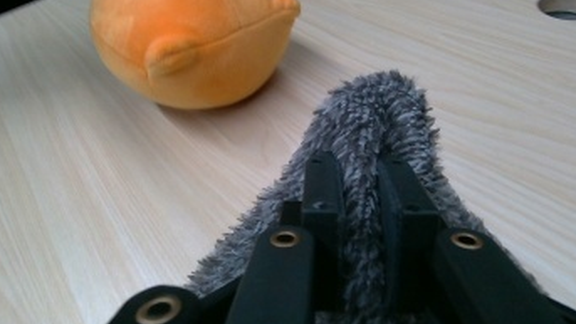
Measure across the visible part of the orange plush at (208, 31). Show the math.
Physical size ≈ 12.7 cm
Endpoints: (91, 31), (289, 31)
Apparent size = 289 - 91 = 198 px
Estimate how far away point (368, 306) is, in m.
0.081
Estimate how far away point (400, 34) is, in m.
0.316
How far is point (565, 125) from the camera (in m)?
0.223
